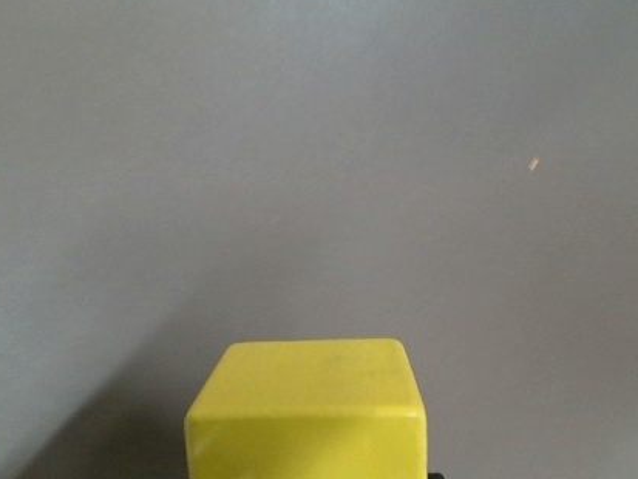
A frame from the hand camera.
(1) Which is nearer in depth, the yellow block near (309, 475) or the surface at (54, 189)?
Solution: the yellow block near (309, 475)
